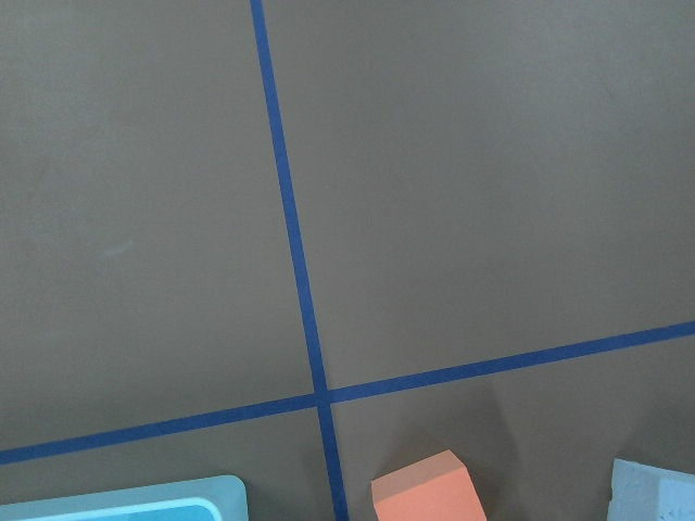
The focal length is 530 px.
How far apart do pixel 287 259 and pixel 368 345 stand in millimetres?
90

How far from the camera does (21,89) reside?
16.84 inches

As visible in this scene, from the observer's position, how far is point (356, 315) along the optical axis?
40.0cm

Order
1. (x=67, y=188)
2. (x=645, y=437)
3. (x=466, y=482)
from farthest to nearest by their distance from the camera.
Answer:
(x=67, y=188), (x=645, y=437), (x=466, y=482)

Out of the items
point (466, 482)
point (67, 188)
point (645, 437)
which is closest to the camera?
point (466, 482)

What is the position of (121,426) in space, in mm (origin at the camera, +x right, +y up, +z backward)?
(-196, -120, -380)

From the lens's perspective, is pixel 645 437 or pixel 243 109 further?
pixel 243 109

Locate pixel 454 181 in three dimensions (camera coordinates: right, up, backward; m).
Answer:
(0.048, 0.062, -0.421)

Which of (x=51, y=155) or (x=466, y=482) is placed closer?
(x=466, y=482)

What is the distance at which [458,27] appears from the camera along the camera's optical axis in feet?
1.462

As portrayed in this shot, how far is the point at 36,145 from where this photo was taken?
0.419 meters

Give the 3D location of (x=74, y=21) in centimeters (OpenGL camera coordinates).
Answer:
(-26.7, 20.0, -44.0)

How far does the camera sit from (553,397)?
39.1 centimetres

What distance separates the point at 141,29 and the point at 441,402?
0.387 meters

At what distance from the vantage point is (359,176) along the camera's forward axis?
420 millimetres

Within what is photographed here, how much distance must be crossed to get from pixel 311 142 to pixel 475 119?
13.4 cm

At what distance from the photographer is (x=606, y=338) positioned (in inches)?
15.75

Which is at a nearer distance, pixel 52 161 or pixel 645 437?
pixel 645 437

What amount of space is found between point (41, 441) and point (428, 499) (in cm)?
27.9

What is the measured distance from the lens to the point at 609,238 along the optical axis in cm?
41.5

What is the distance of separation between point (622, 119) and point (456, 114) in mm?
137

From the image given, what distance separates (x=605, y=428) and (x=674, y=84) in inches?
11.28

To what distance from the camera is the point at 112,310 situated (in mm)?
396
